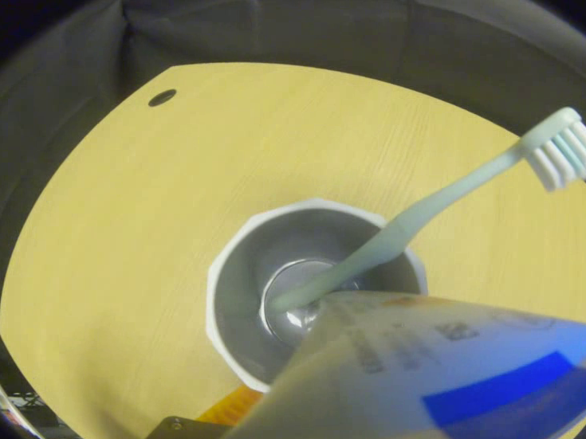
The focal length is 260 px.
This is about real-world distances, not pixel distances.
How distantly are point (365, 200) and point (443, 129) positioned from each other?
17.7cm

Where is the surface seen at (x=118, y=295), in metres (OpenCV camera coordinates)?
(-0.181, 0.079, 0.205)

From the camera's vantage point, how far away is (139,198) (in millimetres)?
257

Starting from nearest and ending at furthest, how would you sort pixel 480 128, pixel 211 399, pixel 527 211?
pixel 211 399
pixel 527 211
pixel 480 128

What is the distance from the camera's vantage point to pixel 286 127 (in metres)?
0.289

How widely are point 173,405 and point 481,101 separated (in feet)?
2.036

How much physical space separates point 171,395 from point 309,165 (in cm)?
28.8

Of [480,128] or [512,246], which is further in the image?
[480,128]

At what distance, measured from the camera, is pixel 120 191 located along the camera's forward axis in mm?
267

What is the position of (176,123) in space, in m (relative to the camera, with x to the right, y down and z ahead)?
(-0.168, -0.161, 0.317)

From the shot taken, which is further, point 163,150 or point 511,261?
point 163,150

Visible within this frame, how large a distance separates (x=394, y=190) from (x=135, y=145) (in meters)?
0.349

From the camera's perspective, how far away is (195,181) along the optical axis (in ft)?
0.852

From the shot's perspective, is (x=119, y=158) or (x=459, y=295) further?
(x=119, y=158)

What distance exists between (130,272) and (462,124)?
45.6 centimetres

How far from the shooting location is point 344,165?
0.831ft

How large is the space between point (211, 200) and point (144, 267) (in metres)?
0.101

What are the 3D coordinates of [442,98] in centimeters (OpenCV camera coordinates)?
(24.8, -25.3, 34.3)

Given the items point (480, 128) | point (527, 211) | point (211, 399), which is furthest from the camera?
point (480, 128)

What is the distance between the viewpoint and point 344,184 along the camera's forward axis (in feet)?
0.795

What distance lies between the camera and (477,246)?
0.196 metres

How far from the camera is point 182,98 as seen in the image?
1.157ft

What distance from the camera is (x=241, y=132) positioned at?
29.1 centimetres
